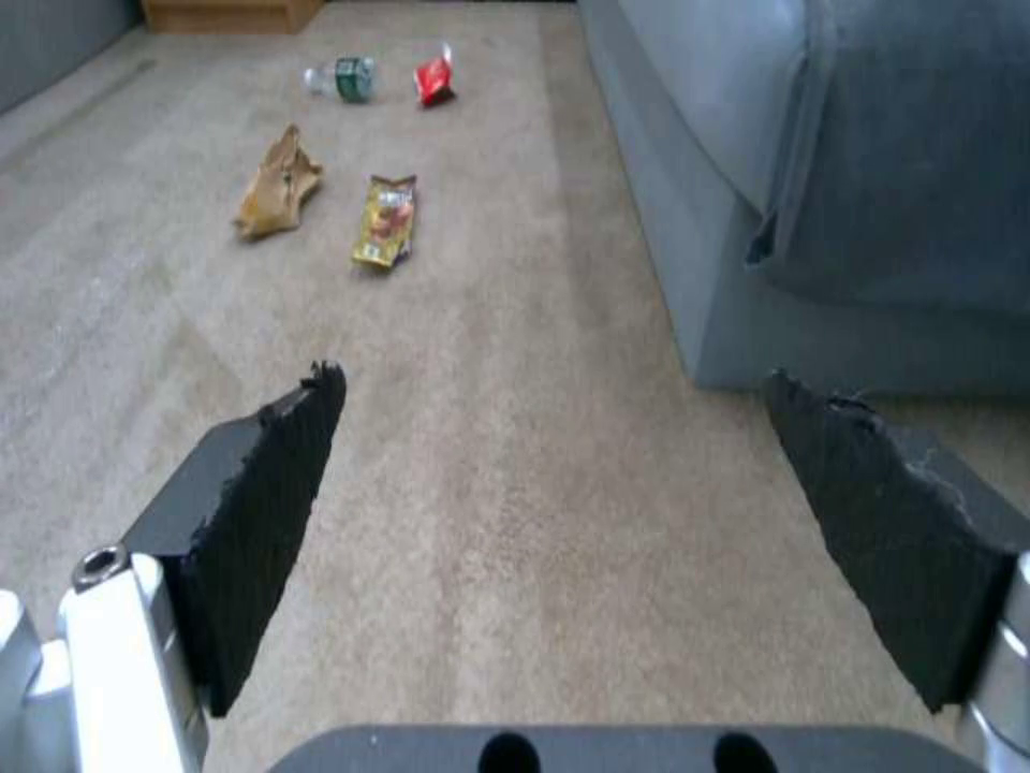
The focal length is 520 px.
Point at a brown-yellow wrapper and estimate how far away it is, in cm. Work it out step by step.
Pixel: (386, 219)
Endpoints: (363, 214), (412, 226)
Span in the image = √((412 - 363)² + (226 - 214)²) = 50 px
True span ≈ 7.9 cm
Distance = focal length × true span / span in the image = 520 × 7.9 / 50 = 82.2 cm
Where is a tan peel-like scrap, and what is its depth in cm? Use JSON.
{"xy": [276, 195], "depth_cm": 78.3}
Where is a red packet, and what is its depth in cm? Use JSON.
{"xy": [433, 77], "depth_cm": 111.1}
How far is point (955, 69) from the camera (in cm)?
35.8
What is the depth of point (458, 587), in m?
0.43
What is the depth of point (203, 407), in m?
0.55
